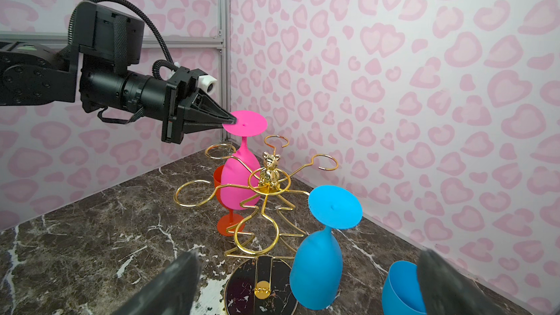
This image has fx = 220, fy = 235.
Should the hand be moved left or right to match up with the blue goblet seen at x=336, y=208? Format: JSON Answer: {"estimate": "right"}
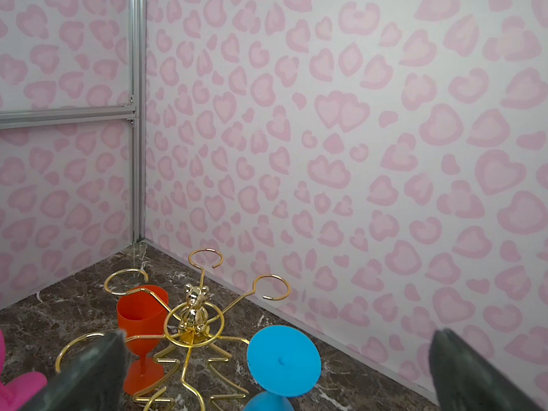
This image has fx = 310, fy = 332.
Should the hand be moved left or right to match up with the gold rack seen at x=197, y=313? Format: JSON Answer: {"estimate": "left"}
